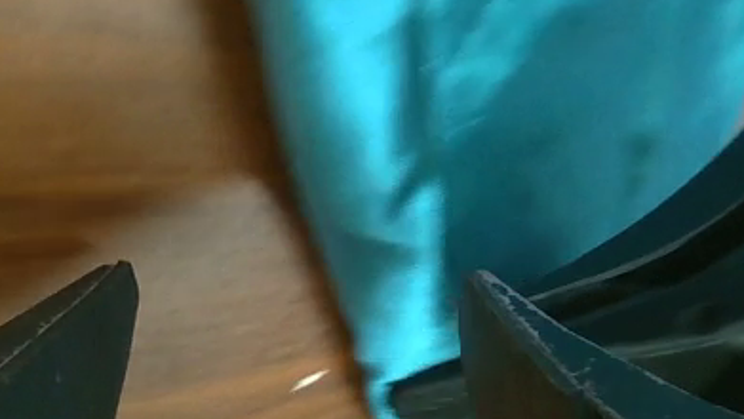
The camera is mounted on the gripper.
How much more must the gripper move forward for its fingers to be level with the cloth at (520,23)?
Answer: 81 millimeters
Find the left/right offset of the cloth relative to the tips of the gripper.
Answer: right by 59 millimeters
